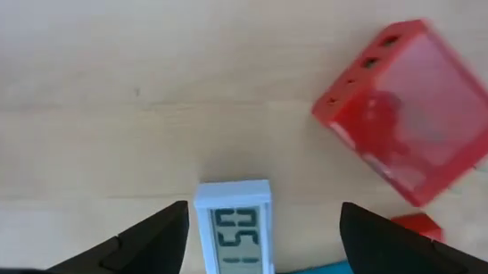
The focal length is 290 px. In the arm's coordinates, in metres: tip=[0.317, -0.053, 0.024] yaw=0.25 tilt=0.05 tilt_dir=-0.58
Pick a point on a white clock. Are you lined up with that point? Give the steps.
White clock: pixel (234, 240)
Where the gripper would land: (257, 190)
Offset right in the image ≈ -0.011 m
Offset up in the image ≈ -0.026 m
Image right, in the arm's axes = (cos(yaw), sin(yaw)) = (cos(0.25), sin(0.25)) = (0.969, 0.247)
Image up, in the arm's axes = (-sin(yaw), cos(yaw)) = (-0.247, 0.969)
Move = offset right × image right + offset up × image up = -0.011 × (0.969, 0.247) + (-0.026) × (-0.247, 0.969) = (-0.004, -0.028) m
Target = tip + move = (0.317, -0.053) + (-0.004, -0.028) = (0.313, -0.081) m
Distance to move = √((-0.004)² + (-0.028)²) = 0.028 m
Lined up (within 0.02 m)? 0.028 ≥ 0.02, so no
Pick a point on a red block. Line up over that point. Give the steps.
Red block: pixel (417, 112)
Where the gripper would land: (257, 190)
Offset right in the image ≈ 0.054 m
Offset up in the image ≈ 0.037 m
Image right, in the arm's axes = (cos(yaw), sin(yaw)) = (cos(0.25), sin(0.25)) = (0.969, 0.247)
Image up, in the arm's axes = (-sin(yaw), cos(yaw)) = (-0.247, 0.969)
Move = offset right × image right + offset up × image up = 0.054 × (0.969, 0.247) + 0.037 × (-0.247, 0.969) = (0.043, 0.049) m
Target = tip + move = (0.317, -0.053) + (0.043, 0.049) = (0.360, -0.004) m
Distance to move = √(0.043² + 0.049²) = 0.065 m
Lined up to begin with (within 0.02 m)? 0.065 ≥ 0.02, so no
